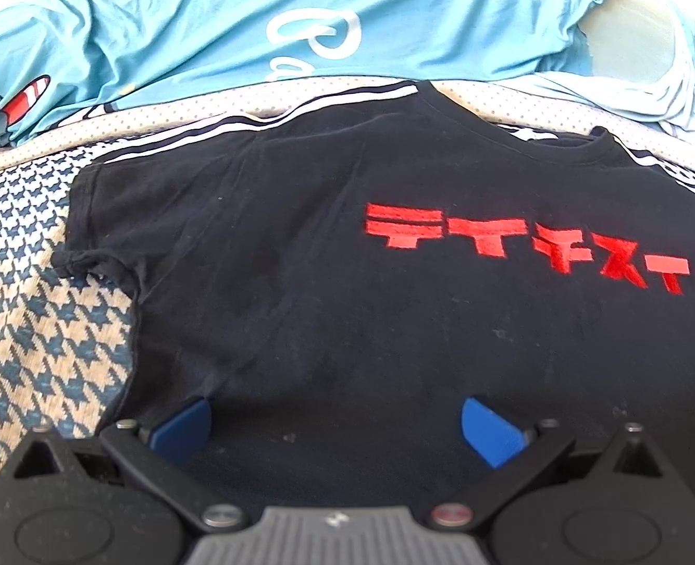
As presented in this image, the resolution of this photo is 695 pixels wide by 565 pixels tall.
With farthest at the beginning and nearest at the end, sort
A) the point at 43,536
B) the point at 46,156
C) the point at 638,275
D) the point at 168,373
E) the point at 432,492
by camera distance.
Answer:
1. the point at 46,156
2. the point at 638,275
3. the point at 168,373
4. the point at 432,492
5. the point at 43,536

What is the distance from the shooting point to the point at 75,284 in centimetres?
18.9

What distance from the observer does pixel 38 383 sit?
0.491 feet

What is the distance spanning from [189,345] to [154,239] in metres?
0.072

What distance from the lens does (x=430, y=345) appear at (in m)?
0.163

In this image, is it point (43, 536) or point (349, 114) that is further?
point (349, 114)

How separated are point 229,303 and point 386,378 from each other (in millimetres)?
79

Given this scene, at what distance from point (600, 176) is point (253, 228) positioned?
0.237 m

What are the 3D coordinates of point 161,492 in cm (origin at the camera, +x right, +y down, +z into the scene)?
(-3.6, 4.1, 6.2)

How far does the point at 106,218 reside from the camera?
0.199m

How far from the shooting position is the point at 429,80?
26.8cm

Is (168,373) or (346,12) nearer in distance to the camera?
(168,373)

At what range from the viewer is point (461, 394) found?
5.90 inches

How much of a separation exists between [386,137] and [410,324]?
128mm

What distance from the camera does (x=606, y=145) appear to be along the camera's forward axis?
248mm

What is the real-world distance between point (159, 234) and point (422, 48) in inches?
9.99

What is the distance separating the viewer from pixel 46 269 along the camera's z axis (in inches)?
7.44

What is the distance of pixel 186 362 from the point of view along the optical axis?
0.152 meters

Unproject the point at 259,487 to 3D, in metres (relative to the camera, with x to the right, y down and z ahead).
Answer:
(-0.032, 0.074, 0.124)

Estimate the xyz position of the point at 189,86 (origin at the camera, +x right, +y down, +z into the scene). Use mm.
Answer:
(-133, -171, 283)

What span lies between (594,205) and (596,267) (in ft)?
0.170

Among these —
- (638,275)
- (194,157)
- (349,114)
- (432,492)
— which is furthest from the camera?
(349,114)
